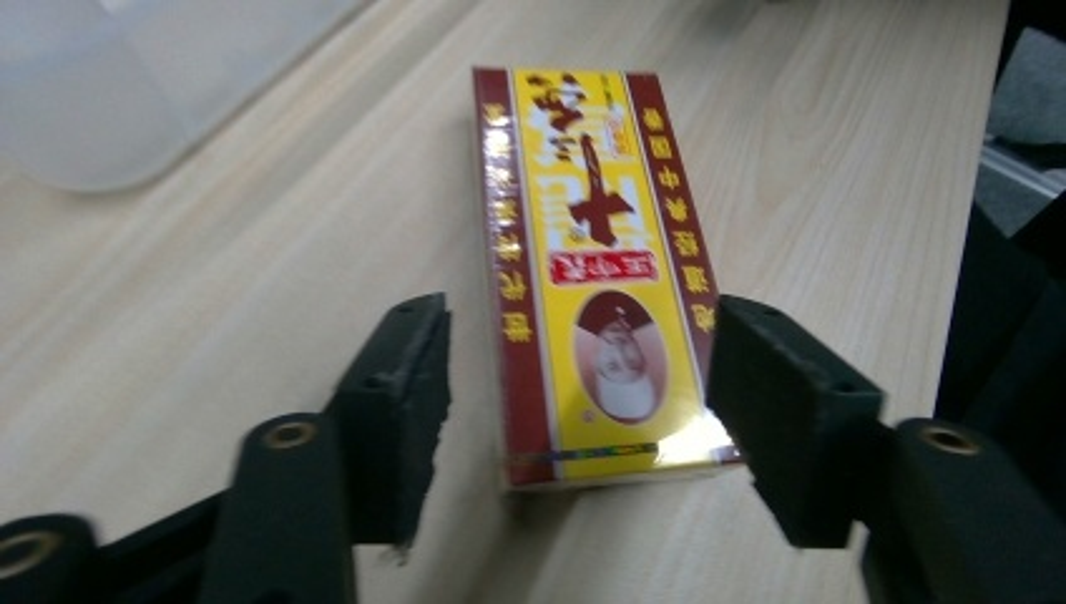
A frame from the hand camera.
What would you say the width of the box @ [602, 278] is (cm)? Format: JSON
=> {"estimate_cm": 5.7}
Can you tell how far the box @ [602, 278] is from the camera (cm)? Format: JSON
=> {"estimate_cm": 13.6}
